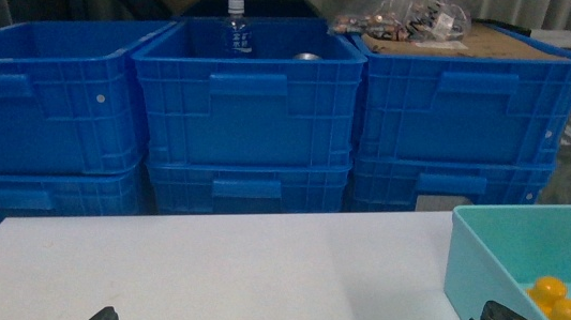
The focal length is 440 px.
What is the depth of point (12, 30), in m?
0.810
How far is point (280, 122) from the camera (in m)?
0.611
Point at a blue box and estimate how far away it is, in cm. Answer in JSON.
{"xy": [272, 110], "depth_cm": 60.2}
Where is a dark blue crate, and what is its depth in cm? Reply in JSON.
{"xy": [387, 185], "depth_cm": 70.3}
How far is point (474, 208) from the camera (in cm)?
44.3
